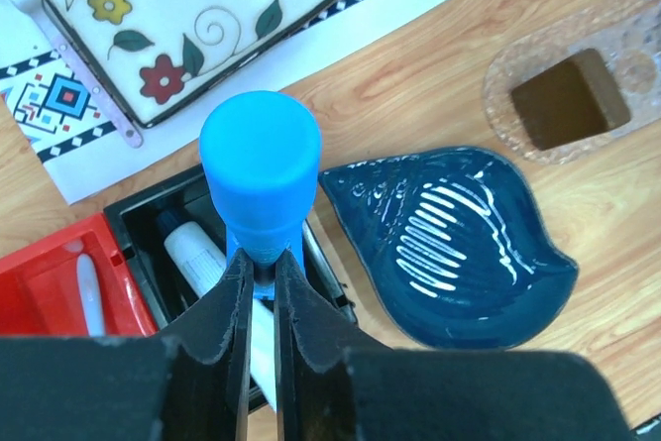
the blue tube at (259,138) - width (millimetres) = 26
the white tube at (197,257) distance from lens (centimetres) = 32.2
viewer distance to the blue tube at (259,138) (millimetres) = 96
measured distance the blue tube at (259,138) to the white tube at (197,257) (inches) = 9.4
